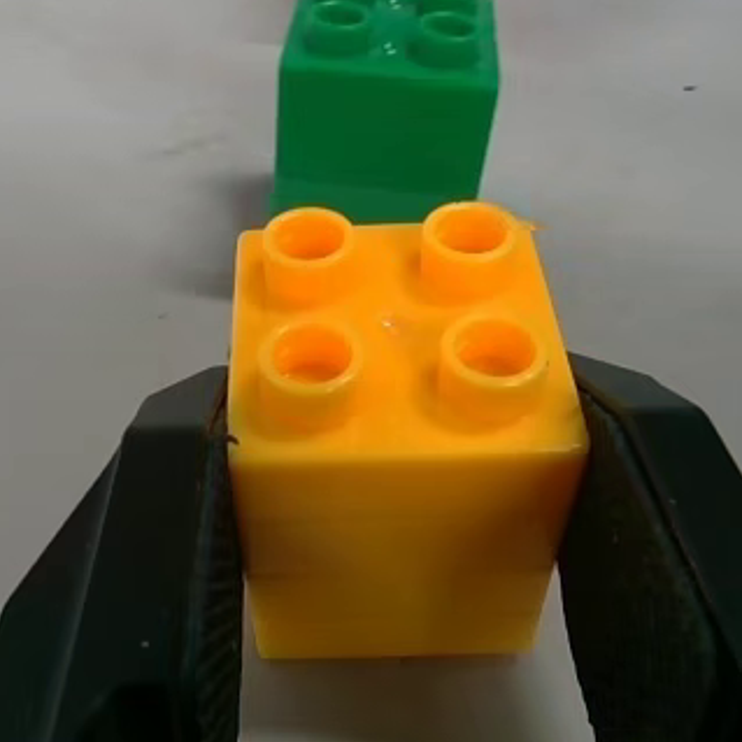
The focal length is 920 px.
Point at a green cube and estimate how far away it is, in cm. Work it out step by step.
Position in the image: (387, 96)
Endpoints: (281, 86), (497, 98)
Apparent span = sqrt((497 - 281)^2 + (98 - 86)^2) = 216 px
Physical span ≈ 3.0 cm
Distance from the camera = focal length * physical span / apparent span = 920 * 3.0 / 216 = 12.8 cm
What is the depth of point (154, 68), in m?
0.189
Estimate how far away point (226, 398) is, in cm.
8.7
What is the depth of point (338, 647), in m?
0.091
